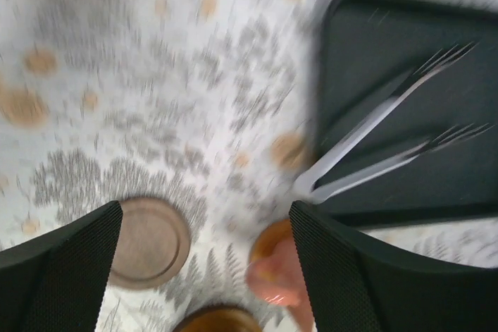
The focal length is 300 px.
fingertip-to-round brown saucer at (154, 240) lateral offset = 5.1cm left
forward distance from the jaw tips along the tool axis to the round brown saucer at (154, 240) = 4.7cm
